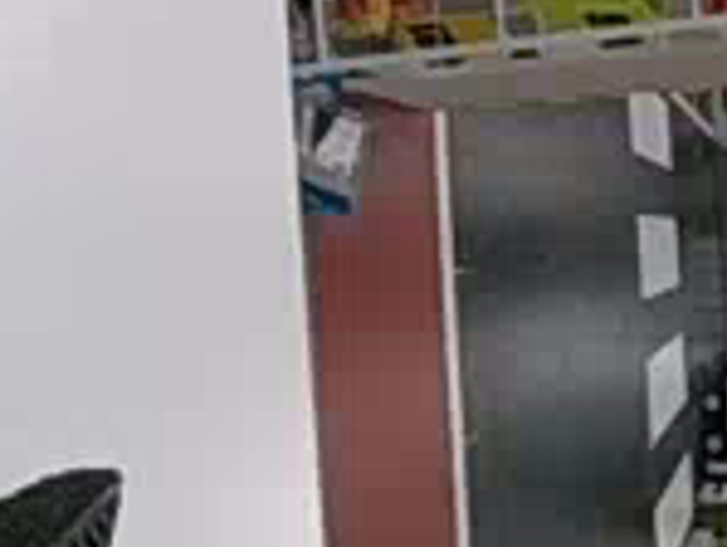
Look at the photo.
3D dist point 353,183 to point 461,466: 125 centimeters.
point 353,183 depth: 227 centimeters.
depth order point 461,466 vs point 695,388 - farther: Point 695,388.
range to point 441,310: 313 centimeters.
measured distance point 441,310 to point 236,334: 268 centimeters.
point 236,334 depth: 48 centimeters.
dist point 348,305 to point 695,388: 596 centimeters.
